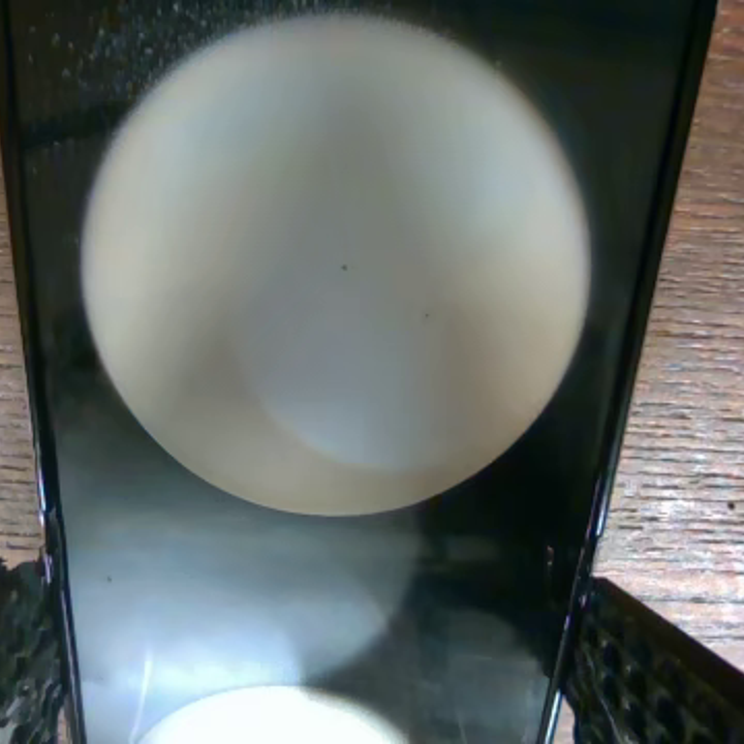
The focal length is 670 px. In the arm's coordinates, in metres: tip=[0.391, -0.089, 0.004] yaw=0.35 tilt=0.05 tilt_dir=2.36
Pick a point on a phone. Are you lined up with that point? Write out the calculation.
Phone: pixel (337, 311)
Spot straight below the gripper: (320, 610)
Offset right in the picture: about 0.003 m
Offset up in the picture: about 0.045 m
Picture right, in the arm's axes = (cos(yaw), sin(yaw)) = (cos(0.35), sin(0.35)) = (0.939, 0.343)
Picture up, in the arm's axes = (-sin(yaw), cos(yaw)) = (-0.343, 0.939)
Move = offset right * picture right + offset up * picture up = 0.003 * (0.939, 0.343) + 0.045 * (-0.343, 0.939) = (-0.013, 0.043) m
New position = tip + move = (0.391, -0.089) + (-0.013, 0.043) = (0.378, -0.046) m
Distance to move = sqrt((-0.013)^2 + 0.043^2) = 0.045 m
Lined up (within 0.02 m)? 0.045 >= 0.02, so no
